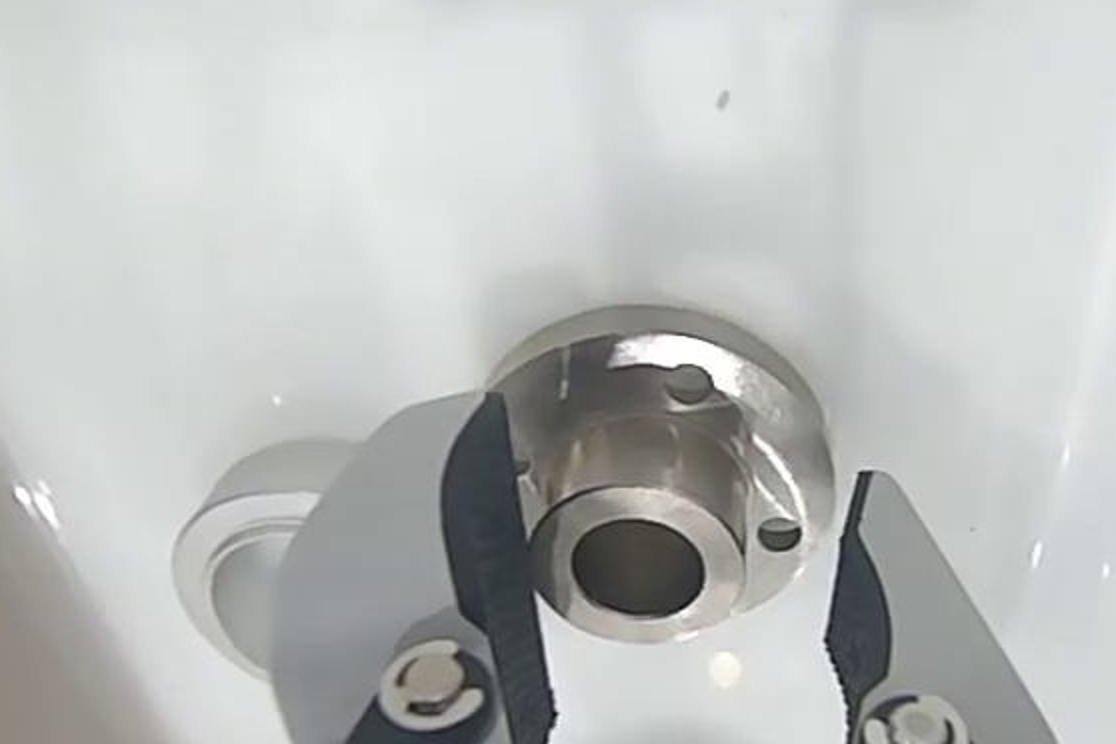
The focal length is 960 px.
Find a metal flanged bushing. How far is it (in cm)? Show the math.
Pixel: (675, 447)
Endpoints: (636, 308), (707, 626)
Apparent size = sqrt((707 - 636)^2 + (626 - 308)^2) = 326 px
True size ≈ 4.6 cm
Depth = focal length * true size / apparent size = 960 * 4.6 / 326 = 13.5 cm
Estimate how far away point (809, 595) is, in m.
0.166
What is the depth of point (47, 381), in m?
0.147
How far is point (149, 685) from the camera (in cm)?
19.1
